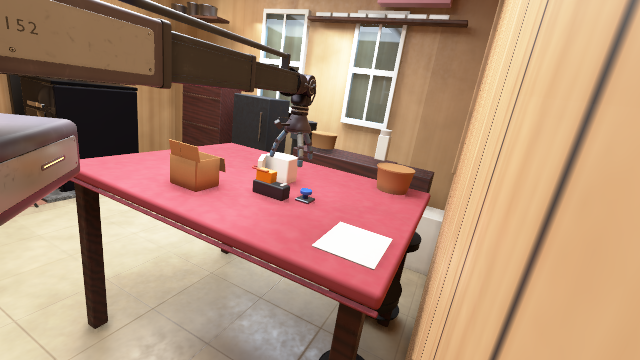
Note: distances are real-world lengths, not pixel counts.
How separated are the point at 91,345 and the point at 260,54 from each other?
3669 mm

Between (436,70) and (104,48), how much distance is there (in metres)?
3.39

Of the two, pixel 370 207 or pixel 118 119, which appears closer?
pixel 370 207

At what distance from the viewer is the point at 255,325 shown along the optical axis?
5.648 ft

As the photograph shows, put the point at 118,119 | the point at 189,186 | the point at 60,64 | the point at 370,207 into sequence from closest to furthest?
the point at 60,64 < the point at 189,186 < the point at 370,207 < the point at 118,119

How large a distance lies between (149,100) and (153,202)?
4416 mm

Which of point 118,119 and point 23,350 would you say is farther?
point 118,119

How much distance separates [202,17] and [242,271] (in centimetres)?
349.2

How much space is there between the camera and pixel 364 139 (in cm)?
369.6

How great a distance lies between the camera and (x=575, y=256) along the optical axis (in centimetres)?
5.2

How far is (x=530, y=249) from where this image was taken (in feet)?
0.25

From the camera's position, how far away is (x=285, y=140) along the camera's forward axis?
394.0 cm

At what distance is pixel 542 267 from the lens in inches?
2.58

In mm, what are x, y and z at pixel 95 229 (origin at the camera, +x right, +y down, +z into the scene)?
(-1087, 240, 1413)

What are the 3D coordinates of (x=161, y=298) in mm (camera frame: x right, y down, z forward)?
(-989, 739, 1821)

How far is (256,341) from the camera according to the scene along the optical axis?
1615 millimetres

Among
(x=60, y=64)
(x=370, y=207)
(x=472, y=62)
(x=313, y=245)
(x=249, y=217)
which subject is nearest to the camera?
(x=60, y=64)

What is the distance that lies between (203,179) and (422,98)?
2.82 metres

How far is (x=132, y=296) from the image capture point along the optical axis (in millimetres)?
1802

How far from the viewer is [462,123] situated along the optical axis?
10.413ft

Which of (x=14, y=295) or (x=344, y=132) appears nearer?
(x=14, y=295)

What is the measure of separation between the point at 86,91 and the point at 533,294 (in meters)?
3.81

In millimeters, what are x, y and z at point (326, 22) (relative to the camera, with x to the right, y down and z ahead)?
(79, -1926, 3570)
